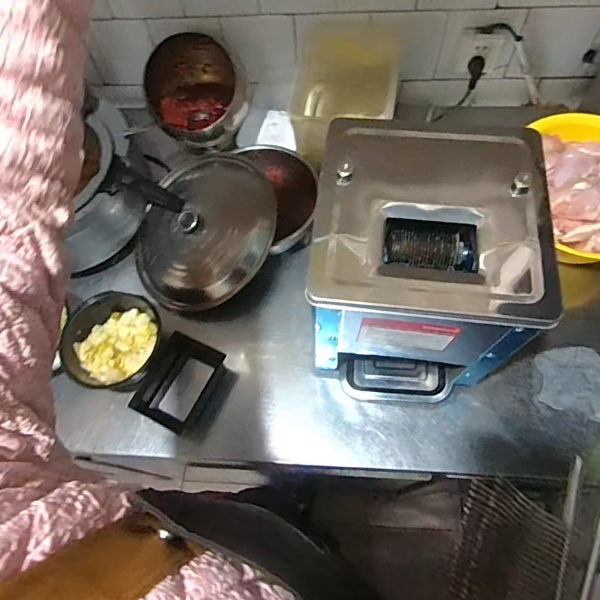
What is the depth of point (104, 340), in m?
0.730
